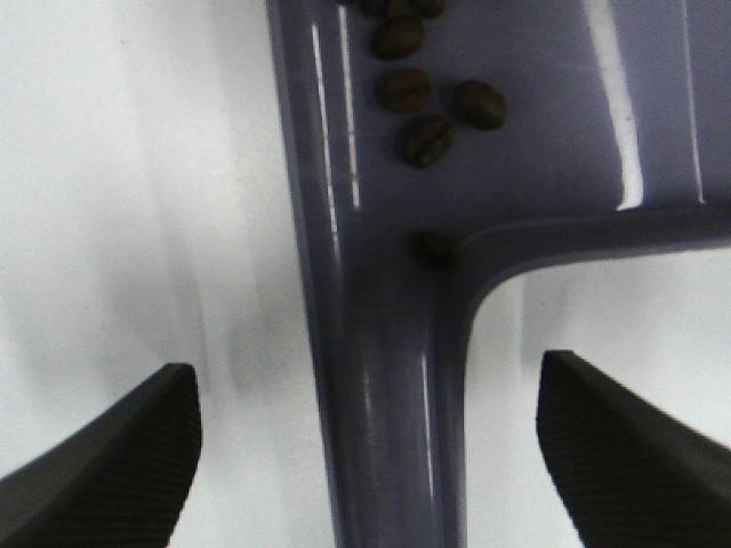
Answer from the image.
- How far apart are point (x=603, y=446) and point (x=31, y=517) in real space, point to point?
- 8.0 centimetres
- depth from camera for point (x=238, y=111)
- 12.4 centimetres
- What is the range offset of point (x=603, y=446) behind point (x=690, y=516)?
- 2.0 centimetres
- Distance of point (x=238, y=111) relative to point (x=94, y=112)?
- 3.1 centimetres
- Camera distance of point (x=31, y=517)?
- 6.7 centimetres
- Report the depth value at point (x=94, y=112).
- 12.2 centimetres
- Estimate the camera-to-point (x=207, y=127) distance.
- 12.4 centimetres
